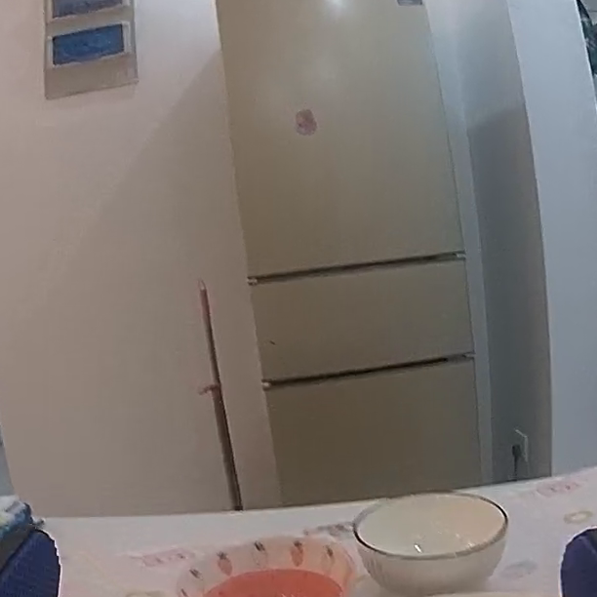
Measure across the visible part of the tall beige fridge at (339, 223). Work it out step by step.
Real size ≈ 50.8 cm
Edge pixels: (244, 235), (457, 210)
Size in the image = √((457 - 244)² + (235 - 210)²) = 214 px
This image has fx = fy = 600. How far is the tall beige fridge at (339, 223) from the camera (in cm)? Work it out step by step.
Depth = focal length × real size / size in the image = 600 × 50.8 / 214 = 142.4 cm
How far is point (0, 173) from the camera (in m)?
1.726
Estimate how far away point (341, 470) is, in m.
1.438
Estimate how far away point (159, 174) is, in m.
1.771
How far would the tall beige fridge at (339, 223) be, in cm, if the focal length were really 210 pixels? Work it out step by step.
Depth = focal length × real size / size in the image = 210 × 50.8 / 214 = 49.9 cm
